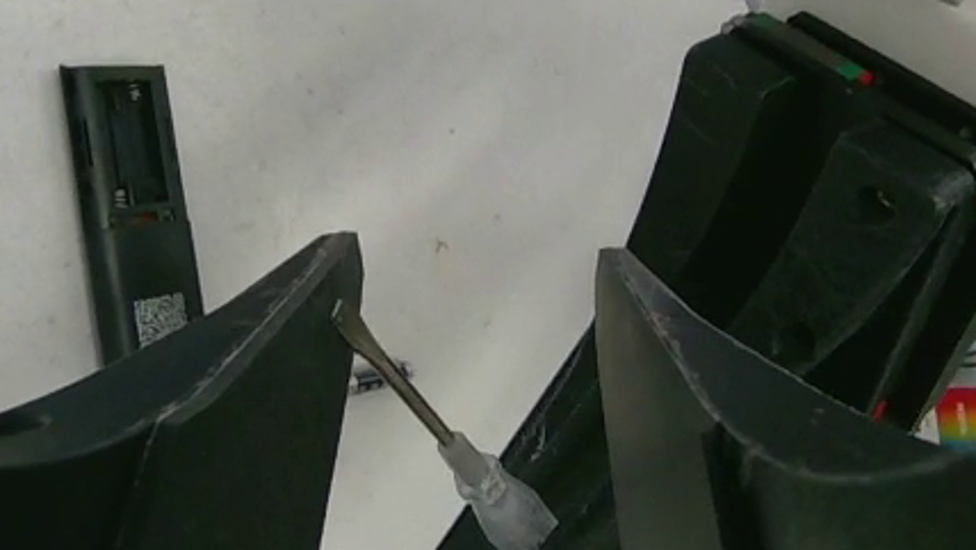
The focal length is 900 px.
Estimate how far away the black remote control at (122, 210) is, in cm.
30.9
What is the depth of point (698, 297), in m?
0.200
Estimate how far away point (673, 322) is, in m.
0.106
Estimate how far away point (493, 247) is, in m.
0.479
